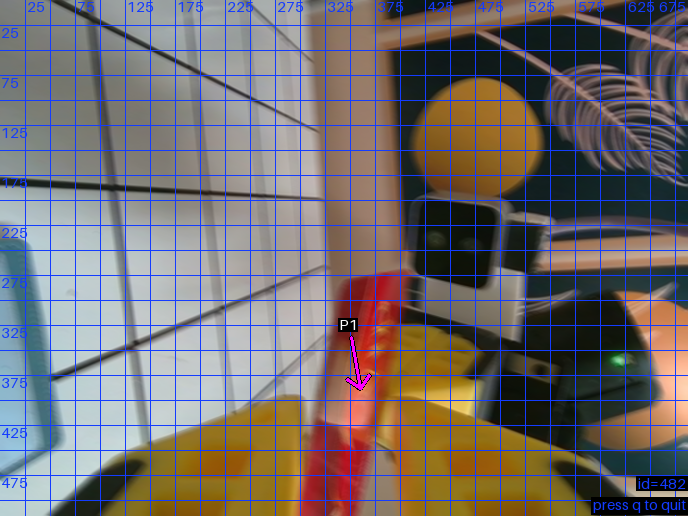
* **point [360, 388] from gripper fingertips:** 0.016 metres
